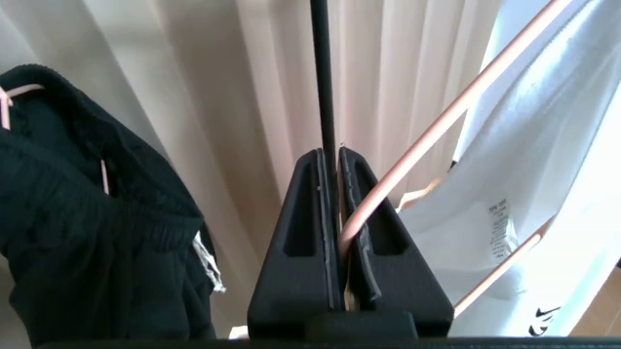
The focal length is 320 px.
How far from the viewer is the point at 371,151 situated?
96.5 cm

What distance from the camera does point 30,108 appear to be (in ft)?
0.888

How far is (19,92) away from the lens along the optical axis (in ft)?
0.835

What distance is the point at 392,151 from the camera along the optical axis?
102.6 cm
